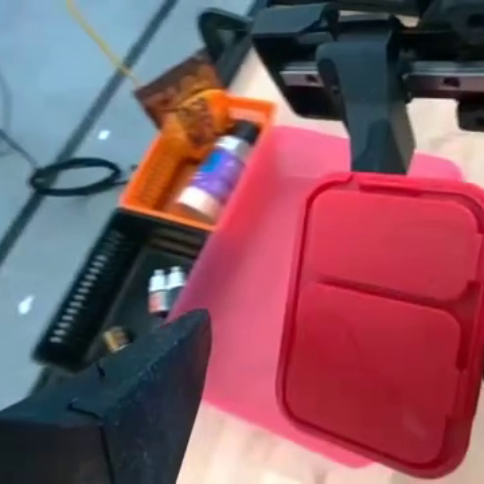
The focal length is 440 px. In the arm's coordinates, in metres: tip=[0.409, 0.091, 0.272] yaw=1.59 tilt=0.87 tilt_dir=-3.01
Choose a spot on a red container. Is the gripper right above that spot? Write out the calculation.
Red container: at (399, 242)
Going straight down, the gripper lands at: (338, 322)
Gap right in the image ~ 0.015 m
Gap up in the image ~ 0.009 m
Image right, in the arm's axes = (cos(yaw), sin(yaw)) = (cos(1.59), sin(1.59)) = (-0.019, 1.000)
Image up, in the arm's axes = (-sin(yaw), cos(yaw)) = (-1.000, -0.019)
Move = gap right * image right + gap up * image up = 0.015 * (-0.019, 1.000) + 0.009 * (-1.000, -0.019) = (-0.009, 0.015) m
New position = tip + move = (0.409, 0.091) + (-0.009, 0.015) = (0.400, 0.106) m
Length of the move = sqrt((-0.009)**2 + 0.015**2) = 0.017 m
Lined up (within 0.02 m)? 0.017 < 0.02, so yes
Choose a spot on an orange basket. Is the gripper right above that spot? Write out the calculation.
Orange basket: at (162, 176)
Going straight down, the gripper lands at: (338, 322)
Gap right in the image ~ -0.187 m
Gap up in the image ~ 0.253 m
Image right, in the arm's axes = (cos(yaw), sin(yaw)) = (cos(1.59), sin(1.59)) = (-0.019, 1.000)
Image up, in the arm's axes = (-sin(yaw), cos(yaw)) = (-1.000, -0.019)
Move = gap right * image right + gap up * image up = -0.187 * (-0.019, 1.000) + 0.253 * (-1.000, -0.019) = (-0.249, -0.192) m
New position = tip + move = (0.409, 0.091) + (-0.249, -0.192) = (0.160, -0.101) m
Length of the move = sqrt((-0.249)**2 + (-0.192)**2) = 0.314 m
Lined up (within 0.02 m)? 0.314 >= 0.02, so no
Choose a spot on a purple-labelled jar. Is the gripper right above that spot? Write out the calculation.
Purple-labelled jar: at (206, 194)
Going straight down, the gripper lands at: (338, 322)
Gap right in the image ~ -0.129 m
Gap up in the image ~ 0.211 m
Image right, in the arm's axes = (cos(yaw), sin(yaw)) = (cos(1.59), sin(1.59)) = (-0.019, 1.000)
Image up, in the arm's axes = (-sin(yaw), cos(yaw)) = (-1.000, -0.019)
Move = gap right * image right + gap up * image up = -0.129 * (-0.019, 1.000) + 0.211 * (-1.000, -0.019) = (-0.209, -0.133) m
New position = tip + move = (0.409, 0.091) + (-0.209, -0.133) = (0.200, -0.042) m
Length of the move = sqrt((-0.209)**2 + (-0.133)**2) = 0.248 m
Lined up (within 0.02 m)? 0.248 >= 0.02, so no
